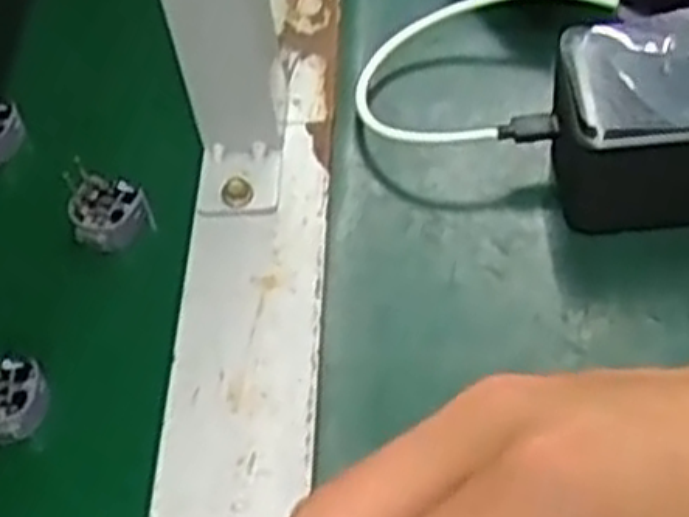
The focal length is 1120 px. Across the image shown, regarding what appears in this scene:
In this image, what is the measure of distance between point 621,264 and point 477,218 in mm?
54

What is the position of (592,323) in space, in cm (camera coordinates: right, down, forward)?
(8.3, 2.2, 37.3)

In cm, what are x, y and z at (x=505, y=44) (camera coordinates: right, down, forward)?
(6.6, -8.8, 45.4)

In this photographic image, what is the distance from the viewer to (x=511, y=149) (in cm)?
40.5

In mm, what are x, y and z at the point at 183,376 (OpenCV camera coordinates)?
(-53, 39, 378)

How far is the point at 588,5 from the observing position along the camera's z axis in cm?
43.8

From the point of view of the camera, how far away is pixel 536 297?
382 millimetres

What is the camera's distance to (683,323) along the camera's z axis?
0.372 meters

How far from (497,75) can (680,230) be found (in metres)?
0.104

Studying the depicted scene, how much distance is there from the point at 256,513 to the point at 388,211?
122 millimetres

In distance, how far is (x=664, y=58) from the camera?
37.2 centimetres

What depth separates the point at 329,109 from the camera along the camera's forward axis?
43.8 cm

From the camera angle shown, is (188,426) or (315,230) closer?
(188,426)

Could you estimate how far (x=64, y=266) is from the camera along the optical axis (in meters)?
0.445

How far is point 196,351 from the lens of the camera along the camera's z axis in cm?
38.1

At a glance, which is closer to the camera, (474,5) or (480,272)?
(480,272)

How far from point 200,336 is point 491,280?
10.1 centimetres

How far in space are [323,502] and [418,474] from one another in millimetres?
25

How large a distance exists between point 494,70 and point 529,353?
135mm

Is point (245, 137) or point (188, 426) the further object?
point (245, 137)

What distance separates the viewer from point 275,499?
0.351m

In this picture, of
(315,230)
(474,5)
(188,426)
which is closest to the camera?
(188,426)

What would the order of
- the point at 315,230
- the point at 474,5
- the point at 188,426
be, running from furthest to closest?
the point at 474,5 > the point at 315,230 > the point at 188,426
